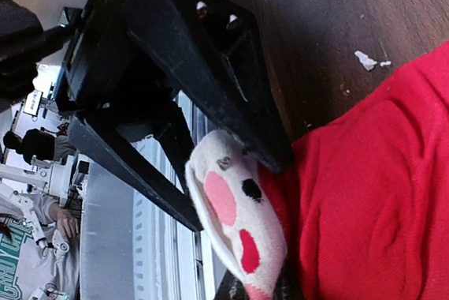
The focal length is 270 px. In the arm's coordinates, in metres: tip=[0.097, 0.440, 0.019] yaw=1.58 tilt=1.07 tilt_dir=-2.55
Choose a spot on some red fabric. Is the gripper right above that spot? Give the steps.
Red fabric: pixel (389, 202)
Going straight down, the gripper lands at: (260, 277)
Error right in the image ≈ 0.052 m
Error up in the image ≈ 0.022 m
Image right, in the arm's axes = (cos(yaw), sin(yaw)) = (cos(1.58), sin(1.58)) = (-0.009, 1.000)
Image up, in the arm's axes = (-sin(yaw), cos(yaw)) = (-1.000, -0.009)
Move = error right × image right + error up × image up = 0.052 × (-0.009, 1.000) + 0.022 × (-1.000, -0.009) = (-0.022, 0.052) m
Target = tip + move = (0.097, 0.440) + (-0.022, 0.052) = (0.075, 0.492) m
Distance to move = √((-0.022)² + 0.052²) = 0.056 m
Lined up (within 0.02 m)? 0.056 ≥ 0.02, so no
